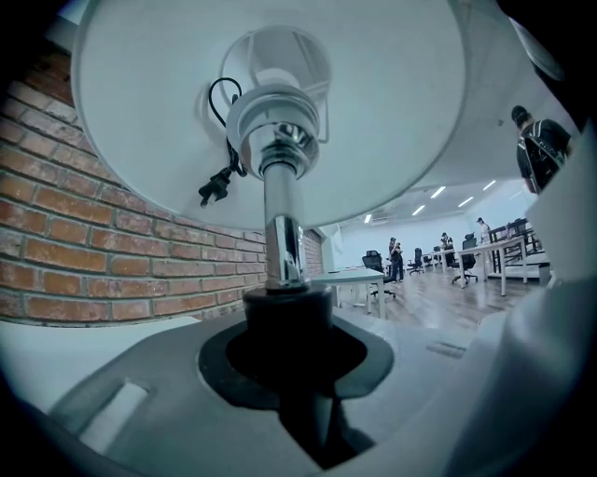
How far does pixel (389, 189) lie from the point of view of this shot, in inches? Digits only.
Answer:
5.0
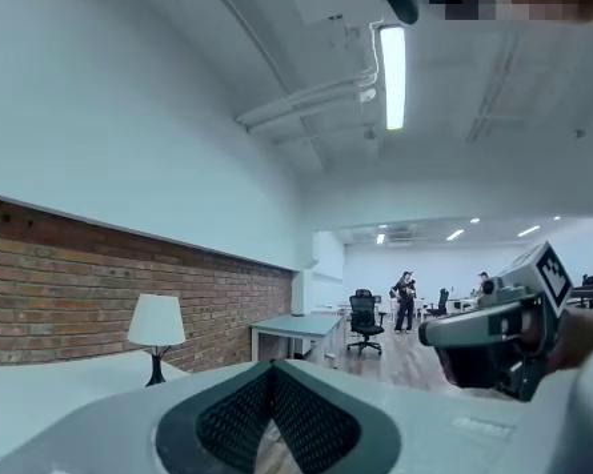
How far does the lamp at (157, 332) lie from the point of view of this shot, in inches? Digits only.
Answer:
20.8
